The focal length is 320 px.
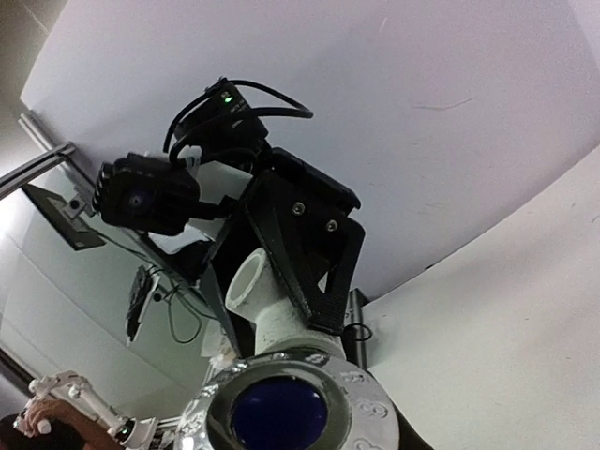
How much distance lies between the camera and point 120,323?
1.51 m

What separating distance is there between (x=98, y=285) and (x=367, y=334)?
4.452ft

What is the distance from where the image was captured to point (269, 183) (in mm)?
159

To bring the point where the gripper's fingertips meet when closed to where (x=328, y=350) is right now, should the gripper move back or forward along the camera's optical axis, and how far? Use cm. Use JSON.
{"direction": "forward", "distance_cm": 2.2}

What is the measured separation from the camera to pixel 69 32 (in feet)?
1.61

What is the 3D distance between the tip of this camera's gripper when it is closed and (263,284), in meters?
0.06

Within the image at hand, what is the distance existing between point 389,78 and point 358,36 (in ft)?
0.30

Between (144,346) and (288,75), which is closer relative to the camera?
(288,75)

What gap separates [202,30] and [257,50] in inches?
4.29

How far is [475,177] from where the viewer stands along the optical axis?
1.856ft

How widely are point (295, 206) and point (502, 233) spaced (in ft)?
1.89

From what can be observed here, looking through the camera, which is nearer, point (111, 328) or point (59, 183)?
point (59, 183)

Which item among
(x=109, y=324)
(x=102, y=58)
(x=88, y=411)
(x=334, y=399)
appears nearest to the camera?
(x=334, y=399)

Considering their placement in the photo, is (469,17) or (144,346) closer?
(469,17)

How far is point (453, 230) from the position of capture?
628 mm

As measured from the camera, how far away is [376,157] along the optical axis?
0.58 metres

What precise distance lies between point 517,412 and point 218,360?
785mm

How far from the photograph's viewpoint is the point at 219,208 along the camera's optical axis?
0.19m

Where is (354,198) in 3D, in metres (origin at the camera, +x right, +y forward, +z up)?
(0.037, 0.193, 0.017)

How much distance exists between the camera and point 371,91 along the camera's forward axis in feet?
1.70

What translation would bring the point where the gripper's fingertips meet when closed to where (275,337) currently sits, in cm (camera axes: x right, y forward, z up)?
(-0.9, 2.6, 0.8)

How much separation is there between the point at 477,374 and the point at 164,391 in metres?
1.99

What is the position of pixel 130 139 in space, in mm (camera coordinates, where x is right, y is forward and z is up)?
(-342, 608, 182)

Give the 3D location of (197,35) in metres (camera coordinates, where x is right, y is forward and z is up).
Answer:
(-0.172, 0.495, 0.342)

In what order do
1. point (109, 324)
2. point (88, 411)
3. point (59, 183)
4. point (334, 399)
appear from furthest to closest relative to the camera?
point (109, 324) → point (88, 411) → point (59, 183) → point (334, 399)

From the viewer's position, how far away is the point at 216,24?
0.48m

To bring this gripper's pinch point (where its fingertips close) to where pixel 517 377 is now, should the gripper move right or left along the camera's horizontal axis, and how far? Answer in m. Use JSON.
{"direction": "right", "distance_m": 0.315}
